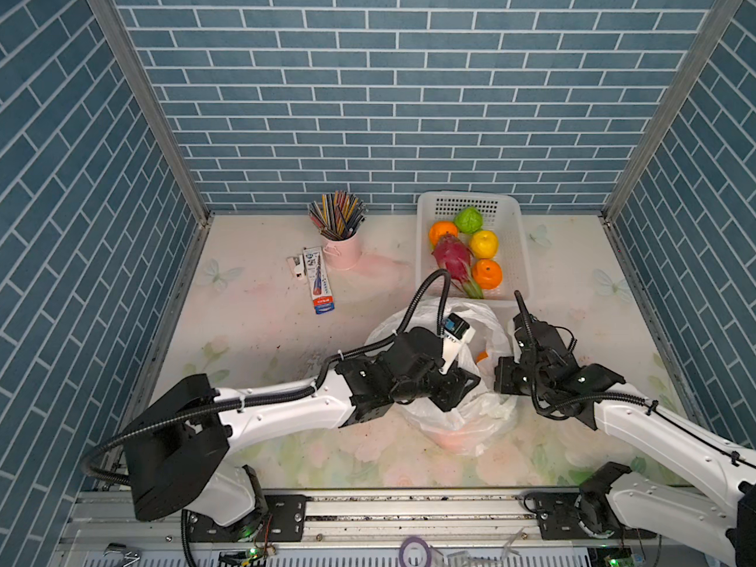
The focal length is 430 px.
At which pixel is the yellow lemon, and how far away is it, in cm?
(484, 242), 108.0 cm
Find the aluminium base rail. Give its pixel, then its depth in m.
(467, 545), 0.731 m
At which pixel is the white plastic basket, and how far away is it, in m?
(502, 214), 1.161 m
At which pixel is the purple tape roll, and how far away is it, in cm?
(409, 540), 73.9 cm
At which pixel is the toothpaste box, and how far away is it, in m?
(317, 275), 1.079 m
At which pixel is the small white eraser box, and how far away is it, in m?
(296, 268), 1.082 m
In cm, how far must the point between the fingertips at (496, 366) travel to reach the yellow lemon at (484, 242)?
33.1
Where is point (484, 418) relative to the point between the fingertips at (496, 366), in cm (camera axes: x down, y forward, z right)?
7.8, -6.9, -4.0
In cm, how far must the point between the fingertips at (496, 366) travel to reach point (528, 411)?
11.8
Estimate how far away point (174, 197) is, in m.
1.138
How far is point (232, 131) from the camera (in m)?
1.062
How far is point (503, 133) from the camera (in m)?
1.075
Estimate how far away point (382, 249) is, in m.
1.163
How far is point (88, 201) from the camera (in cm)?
79.7
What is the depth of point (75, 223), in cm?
76.4
